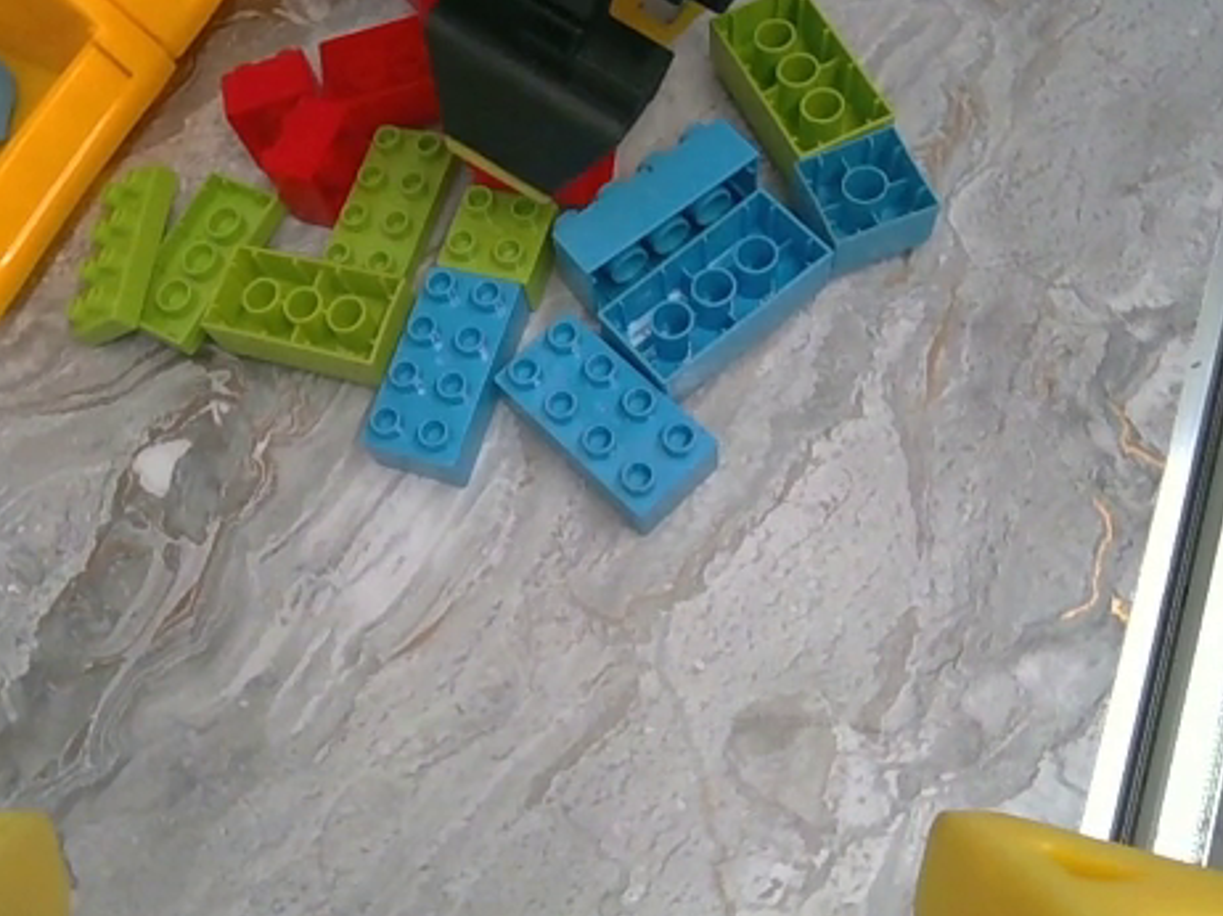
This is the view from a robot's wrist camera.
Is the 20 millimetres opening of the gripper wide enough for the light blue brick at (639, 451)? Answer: no
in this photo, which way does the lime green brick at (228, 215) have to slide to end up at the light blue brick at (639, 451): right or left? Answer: right
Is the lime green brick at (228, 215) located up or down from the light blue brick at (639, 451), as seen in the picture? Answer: up
